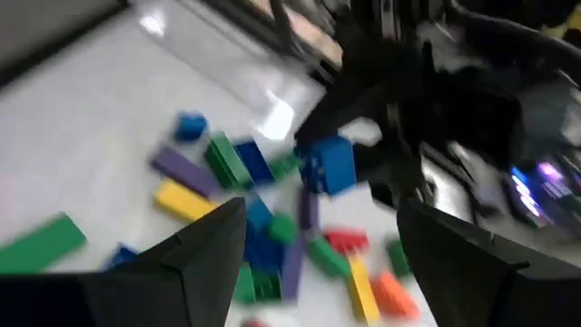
How long is the small green block located at 325,257 physically (millimetres)? Reply in plain English.
Answer: Roughly 59 mm.
70 mm of clearance, enough for the small green block located at 325,257? Answer yes or no.
Answer: yes
